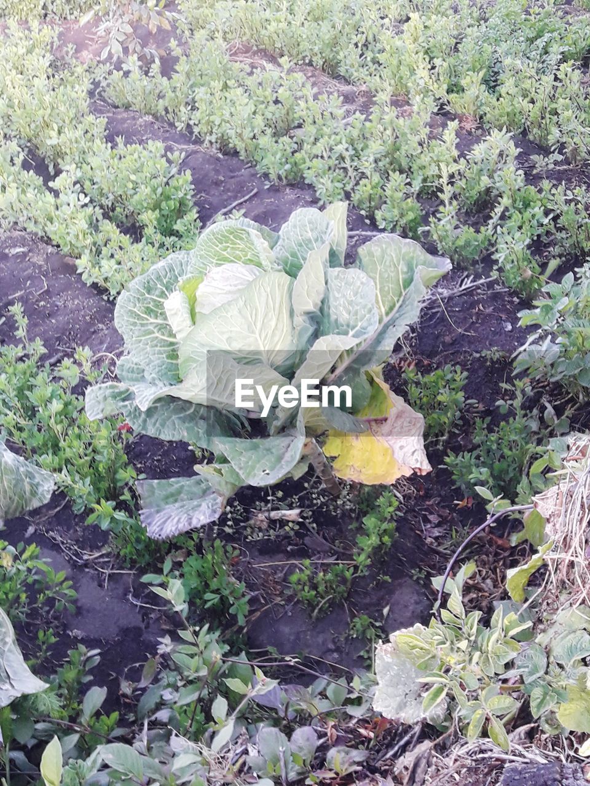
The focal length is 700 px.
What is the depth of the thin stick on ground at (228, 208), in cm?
345.7
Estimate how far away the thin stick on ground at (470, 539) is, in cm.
165.8
